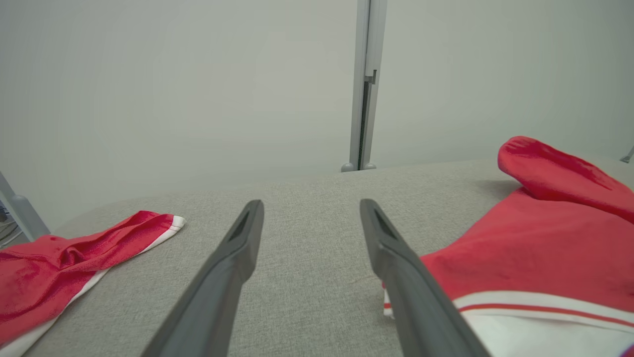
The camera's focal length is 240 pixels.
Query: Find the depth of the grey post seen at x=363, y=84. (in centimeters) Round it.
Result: 66 cm
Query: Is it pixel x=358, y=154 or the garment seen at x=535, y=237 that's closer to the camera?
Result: the garment seen at x=535, y=237
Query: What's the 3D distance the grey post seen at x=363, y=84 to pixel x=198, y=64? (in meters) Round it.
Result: 0.42 m
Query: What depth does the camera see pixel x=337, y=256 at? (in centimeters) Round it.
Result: 25 cm
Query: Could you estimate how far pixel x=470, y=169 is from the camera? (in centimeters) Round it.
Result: 43 cm
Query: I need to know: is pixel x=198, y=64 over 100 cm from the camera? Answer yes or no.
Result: no
